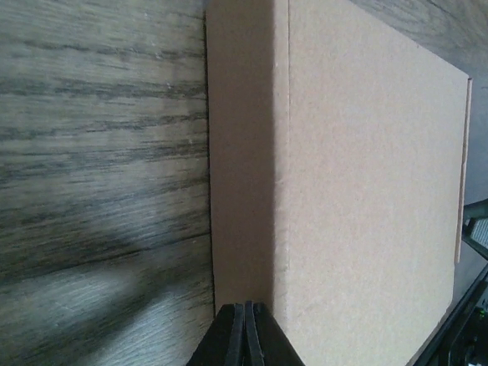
In the wrist view, the vertical jog that puts the tool tip in line with the box at [340, 120] is 2.0 inches up.
To center on the box at [340, 120], the arm must translate right.
Depth-wise, along the approach, the box at [340, 120] lies in front of the fingers by 1.5 inches.
